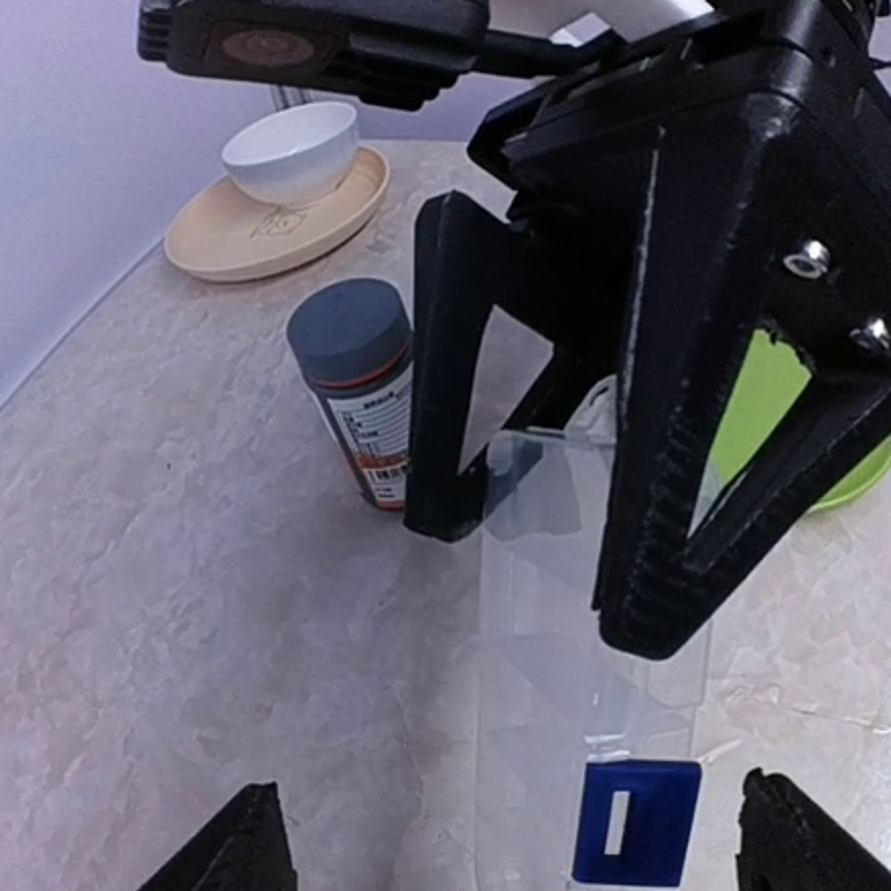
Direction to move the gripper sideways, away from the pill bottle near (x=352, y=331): right.
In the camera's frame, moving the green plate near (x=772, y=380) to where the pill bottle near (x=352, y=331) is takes 20.7 centimetres to the left, 0.9 centimetres up and 8.5 centimetres back.
